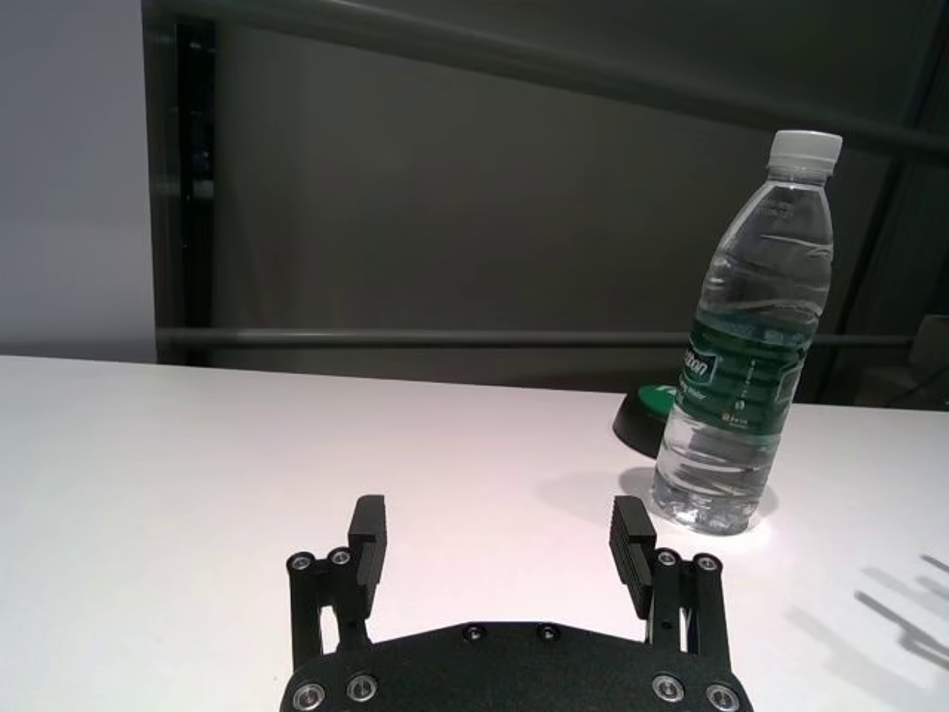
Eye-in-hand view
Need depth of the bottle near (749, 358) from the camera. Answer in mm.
The estimated depth of the bottle near (749, 358) from the camera is 291 mm.
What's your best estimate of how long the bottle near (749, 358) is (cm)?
Tip to tip, the bottle near (749, 358) measures about 20.9 cm.
